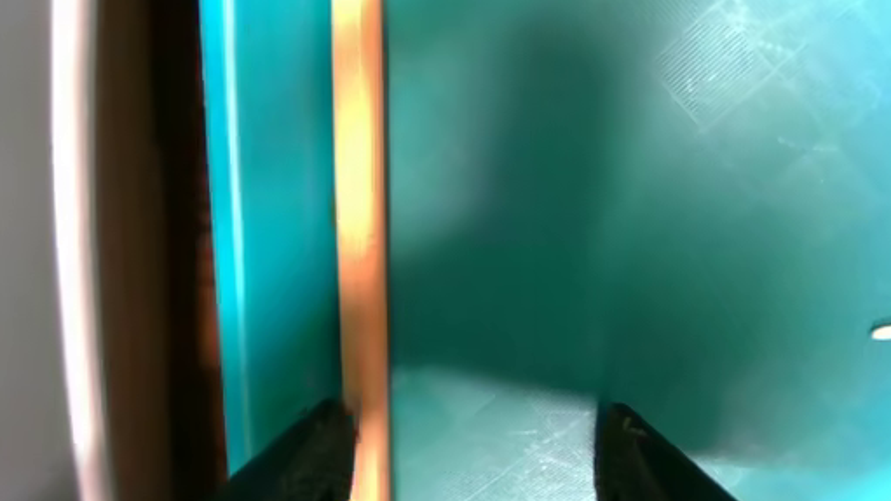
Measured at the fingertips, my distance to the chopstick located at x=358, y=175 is 4.6 cm.
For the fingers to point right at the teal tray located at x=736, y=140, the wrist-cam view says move up.
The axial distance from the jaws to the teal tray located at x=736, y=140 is 1.1 cm.
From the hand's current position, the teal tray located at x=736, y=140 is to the right.
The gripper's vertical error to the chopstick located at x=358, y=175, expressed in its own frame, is 4.0 cm up.
